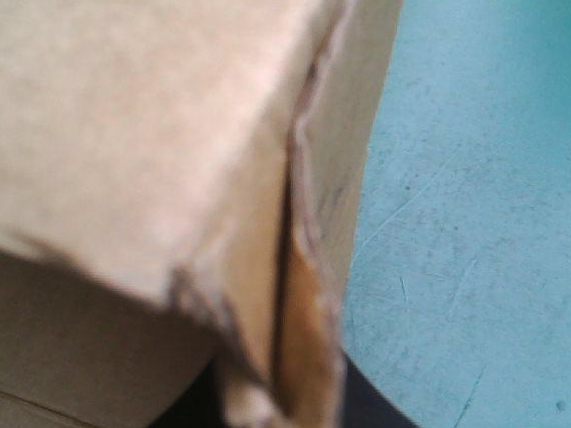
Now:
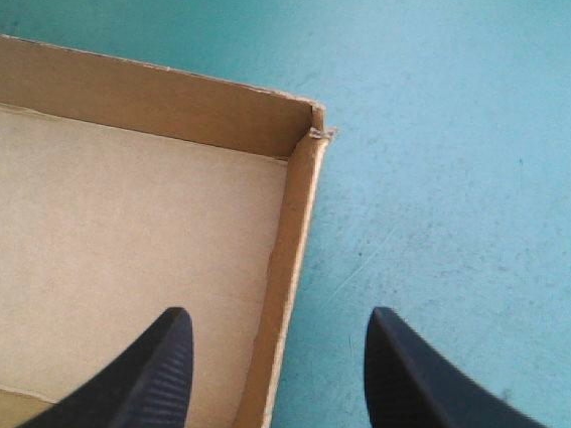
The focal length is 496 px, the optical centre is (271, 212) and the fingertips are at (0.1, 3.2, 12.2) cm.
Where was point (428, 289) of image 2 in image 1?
[497, 226]
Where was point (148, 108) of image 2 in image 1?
out of view
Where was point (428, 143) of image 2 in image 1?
[477, 83]
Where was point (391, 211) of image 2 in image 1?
[441, 146]
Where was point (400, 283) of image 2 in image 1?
[461, 219]
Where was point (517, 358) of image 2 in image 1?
out of view
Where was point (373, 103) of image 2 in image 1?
[410, 51]
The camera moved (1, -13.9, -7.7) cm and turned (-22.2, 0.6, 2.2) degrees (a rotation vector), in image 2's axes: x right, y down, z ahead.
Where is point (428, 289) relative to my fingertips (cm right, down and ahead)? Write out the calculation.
In image 1: (497, 226)
Lens distortion: small
Corrected for the turn = (497, 226) rotated by (22.2, -0.6, -2.2) degrees = (503, 17)
Parallax in y = 17 - 289 = -272 px
Pixels from centre = 17 - 212 = -195 px
Depth = (focal length · move down - pixels from centre · move ahead) / parallax = (496 · (-13.9) - (-195) · (-7.7)) / (-272) = (-6894.4 - 1501.5) / (-272) = -8395.9 / (-272) = 30.9 cm
Right of the camera = (x - centre x) · depth / focal length = (428 - 271) · 30.9 / 496 = 9.8 cm
Down from the camera = (y - centre y) · depth / focal length = (289 - 212) · 30.9 / 496 = 4.8 cm
Offset = (right, down, depth) - fingertips = (9.8, 4.8, 30.9) - (0.1, 3.2, 12.2) = (9.7, 1.6, 18.7) cm
If I closed now, would that point be between the fingertips? no
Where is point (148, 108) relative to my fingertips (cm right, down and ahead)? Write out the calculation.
In image 1: out of view, so can't triangulate
Depth by eye ≈ 26.9 cm
Right of the camera = (x - centre x) · depth / focal length = (148 - 271) · 26.9 / 496 = -6.7 cm
Down from the camera = (y - centre y) · depth / focal length = (108 - 212) · 26.9 / 496 = -5.6 cm
Offset = (right, down, depth) - fingertips = (-6.7, -5.6, 26.9) - (0.1, 3.2, 12.2) = (-6.8, -8.8, 14.7) cm
If I closed now, would that point be between the fingertips? no
